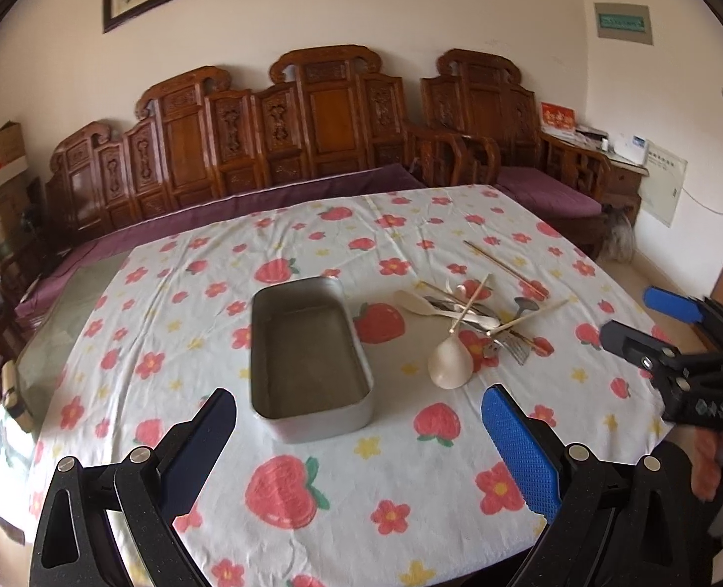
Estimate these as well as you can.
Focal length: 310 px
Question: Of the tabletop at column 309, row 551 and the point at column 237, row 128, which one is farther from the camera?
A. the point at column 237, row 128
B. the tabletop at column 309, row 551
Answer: A. the point at column 237, row 128

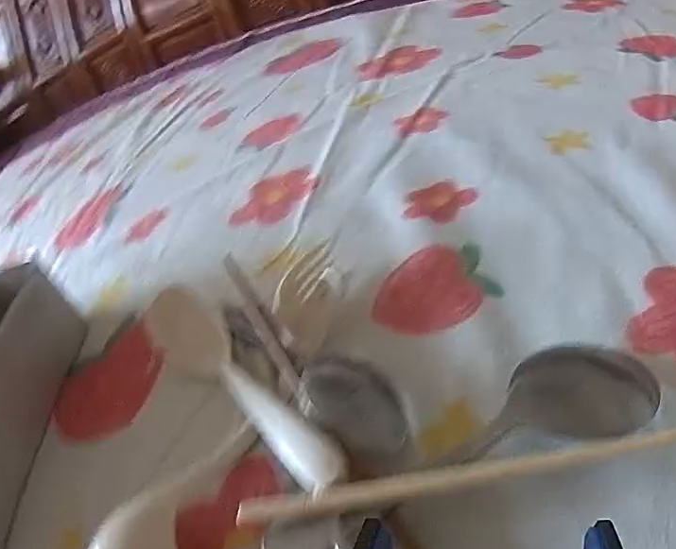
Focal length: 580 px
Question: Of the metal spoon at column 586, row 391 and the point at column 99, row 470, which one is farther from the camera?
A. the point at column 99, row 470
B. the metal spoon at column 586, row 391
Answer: A. the point at column 99, row 470

